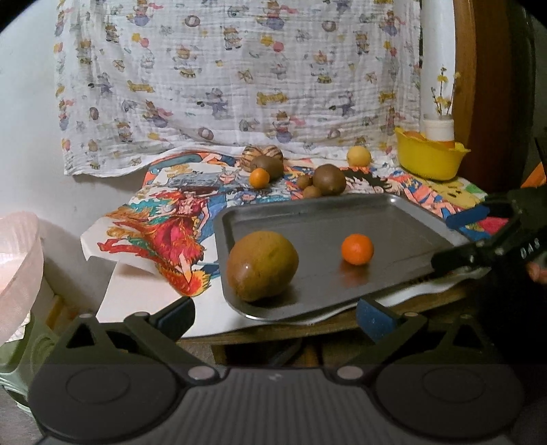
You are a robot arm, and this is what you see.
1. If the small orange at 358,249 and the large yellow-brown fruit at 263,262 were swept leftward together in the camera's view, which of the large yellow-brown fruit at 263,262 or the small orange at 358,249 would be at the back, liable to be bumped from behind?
The small orange.
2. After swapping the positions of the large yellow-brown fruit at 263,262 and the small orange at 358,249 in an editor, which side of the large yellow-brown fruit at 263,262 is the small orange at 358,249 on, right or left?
Left.
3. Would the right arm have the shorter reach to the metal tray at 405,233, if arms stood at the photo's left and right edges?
Yes.
